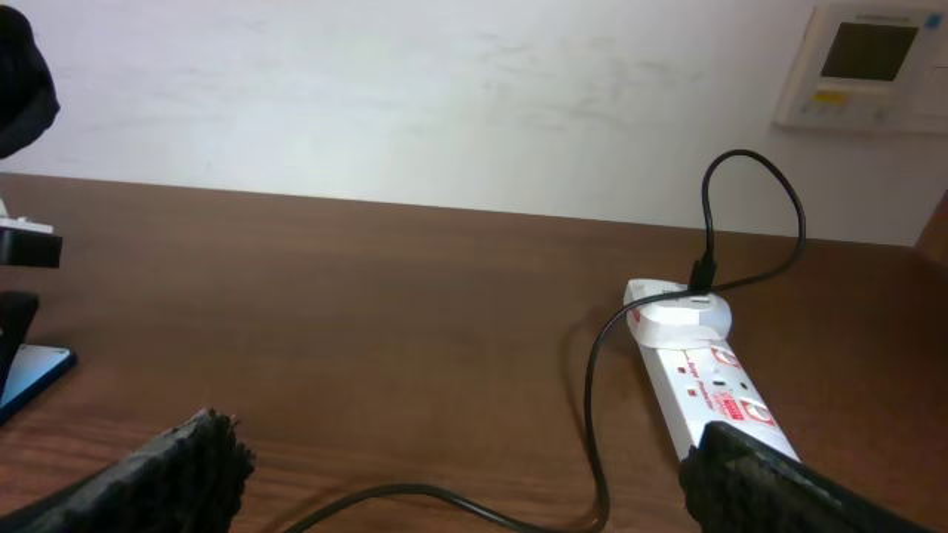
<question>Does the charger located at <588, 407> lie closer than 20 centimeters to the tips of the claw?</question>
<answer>No</answer>
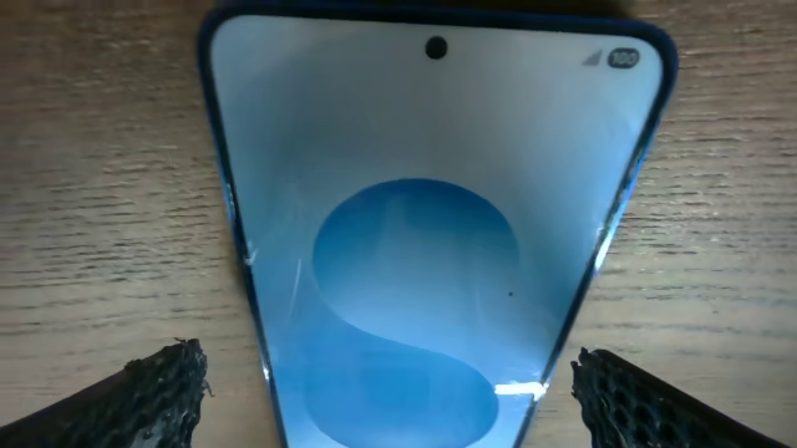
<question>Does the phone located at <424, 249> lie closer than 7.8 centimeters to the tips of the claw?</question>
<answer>Yes</answer>
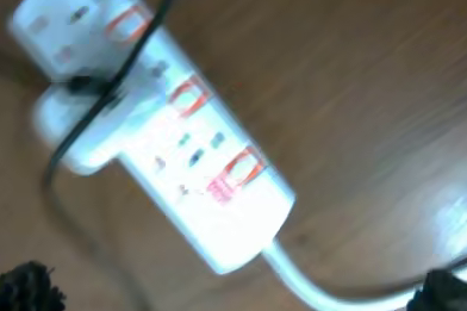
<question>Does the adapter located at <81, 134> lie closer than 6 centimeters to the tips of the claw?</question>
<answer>No</answer>
